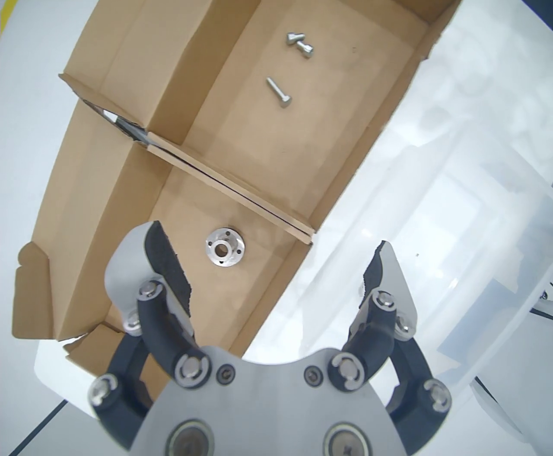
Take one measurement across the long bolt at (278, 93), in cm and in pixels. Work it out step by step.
True span ≈ 4.3 cm
Edges: (266, 81), (289, 104)
Span in the image = sqrt((289 - 266)^2 + (104 - 81)^2) = 33 px
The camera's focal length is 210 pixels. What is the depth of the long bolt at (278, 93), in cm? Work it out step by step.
Distance from the camera = focal length * true span / span in the image = 210 * 4.3 / 33 = 27.4 cm
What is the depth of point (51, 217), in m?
0.367
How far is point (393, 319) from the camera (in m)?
0.073
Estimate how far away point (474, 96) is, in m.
0.252
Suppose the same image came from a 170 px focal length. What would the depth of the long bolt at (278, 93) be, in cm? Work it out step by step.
Distance from the camera = focal length * true span / span in the image = 170 * 4.3 / 33 = 22.2 cm
